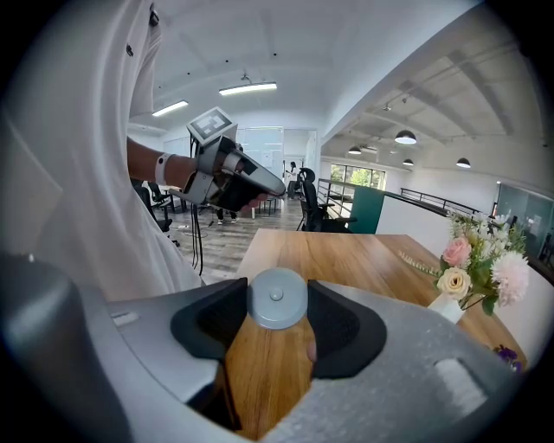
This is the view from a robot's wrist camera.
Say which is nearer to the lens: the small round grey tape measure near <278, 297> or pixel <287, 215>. small round grey tape measure near <278, 297>
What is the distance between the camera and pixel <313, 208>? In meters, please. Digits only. 1.357
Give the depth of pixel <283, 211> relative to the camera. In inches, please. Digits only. 143.5
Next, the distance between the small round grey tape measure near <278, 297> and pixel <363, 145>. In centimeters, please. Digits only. 606.8
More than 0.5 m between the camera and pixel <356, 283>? no
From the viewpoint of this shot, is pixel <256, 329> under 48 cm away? yes
